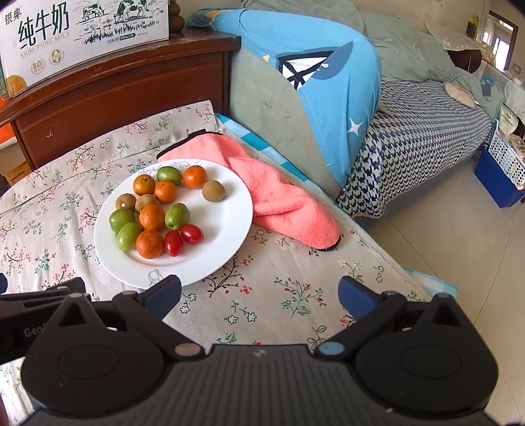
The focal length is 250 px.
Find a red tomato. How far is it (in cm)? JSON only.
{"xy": [190, 232], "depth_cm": 25.6}
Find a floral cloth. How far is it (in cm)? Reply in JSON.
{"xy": [276, 292], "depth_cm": 24.8}
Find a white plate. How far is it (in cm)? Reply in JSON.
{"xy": [225, 222], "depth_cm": 28.1}
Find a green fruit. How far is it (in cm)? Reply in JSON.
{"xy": [126, 237], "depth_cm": 24.2}
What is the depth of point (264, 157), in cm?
41.1
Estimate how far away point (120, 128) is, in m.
0.374
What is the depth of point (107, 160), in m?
0.371
